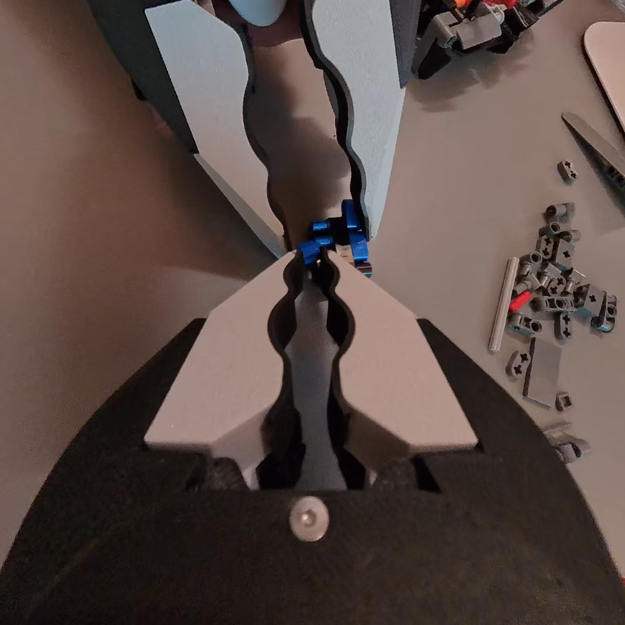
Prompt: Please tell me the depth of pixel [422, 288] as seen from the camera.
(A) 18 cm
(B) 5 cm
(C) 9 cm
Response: A

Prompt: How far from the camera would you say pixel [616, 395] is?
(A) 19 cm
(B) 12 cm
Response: A

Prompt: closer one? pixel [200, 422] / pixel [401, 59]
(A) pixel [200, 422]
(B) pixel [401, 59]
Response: A

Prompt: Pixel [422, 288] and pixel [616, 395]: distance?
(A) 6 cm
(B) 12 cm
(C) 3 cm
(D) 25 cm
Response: B

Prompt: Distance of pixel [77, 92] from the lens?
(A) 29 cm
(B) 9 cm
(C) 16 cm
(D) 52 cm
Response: C

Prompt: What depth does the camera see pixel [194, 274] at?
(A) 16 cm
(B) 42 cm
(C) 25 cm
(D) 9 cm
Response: A

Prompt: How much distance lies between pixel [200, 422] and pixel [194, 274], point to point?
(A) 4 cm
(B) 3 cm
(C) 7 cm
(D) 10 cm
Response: D

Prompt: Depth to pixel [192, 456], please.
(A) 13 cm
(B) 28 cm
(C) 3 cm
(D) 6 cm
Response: D

